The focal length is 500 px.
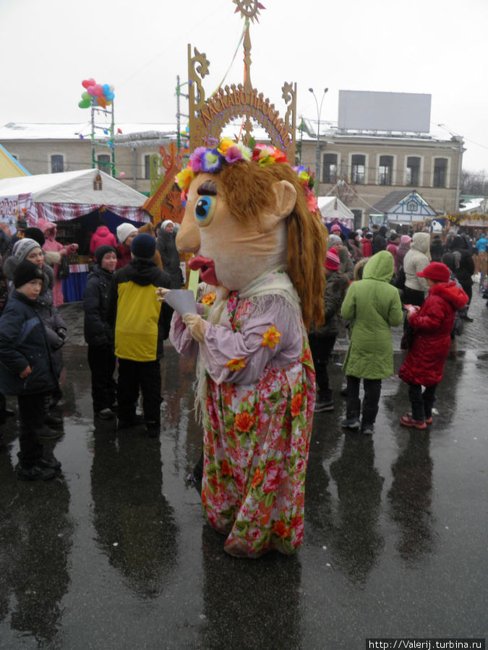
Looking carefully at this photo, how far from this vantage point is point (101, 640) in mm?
2270

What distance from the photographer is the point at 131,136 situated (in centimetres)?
3384

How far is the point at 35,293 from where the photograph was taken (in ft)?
12.0

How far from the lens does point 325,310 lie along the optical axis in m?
4.95

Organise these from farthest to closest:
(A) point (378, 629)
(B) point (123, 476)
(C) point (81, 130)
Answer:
(C) point (81, 130) > (B) point (123, 476) > (A) point (378, 629)

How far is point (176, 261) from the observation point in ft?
29.7

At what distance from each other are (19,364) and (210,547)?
176 cm

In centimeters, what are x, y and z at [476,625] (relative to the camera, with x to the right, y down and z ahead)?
(110, 143, 240)

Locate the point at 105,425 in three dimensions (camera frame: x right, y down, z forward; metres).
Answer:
(-1.29, 0.94, 4.70)

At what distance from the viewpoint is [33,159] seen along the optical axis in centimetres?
3597

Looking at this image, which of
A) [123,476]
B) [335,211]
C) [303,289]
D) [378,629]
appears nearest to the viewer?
[378,629]

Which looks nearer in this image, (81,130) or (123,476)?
(123,476)

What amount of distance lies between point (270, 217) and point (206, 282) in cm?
57

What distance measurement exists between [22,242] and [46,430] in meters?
1.64

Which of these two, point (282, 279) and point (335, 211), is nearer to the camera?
point (282, 279)

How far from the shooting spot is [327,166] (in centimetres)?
3625

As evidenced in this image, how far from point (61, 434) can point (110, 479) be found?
3.28 feet

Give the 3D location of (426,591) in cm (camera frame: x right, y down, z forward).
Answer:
(96, 139, 263)

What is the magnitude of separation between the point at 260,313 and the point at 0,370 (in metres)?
2.03

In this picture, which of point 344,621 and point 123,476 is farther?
point 123,476

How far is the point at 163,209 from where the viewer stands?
8.95 metres

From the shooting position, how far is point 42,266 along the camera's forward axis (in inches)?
179

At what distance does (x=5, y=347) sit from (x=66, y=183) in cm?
802
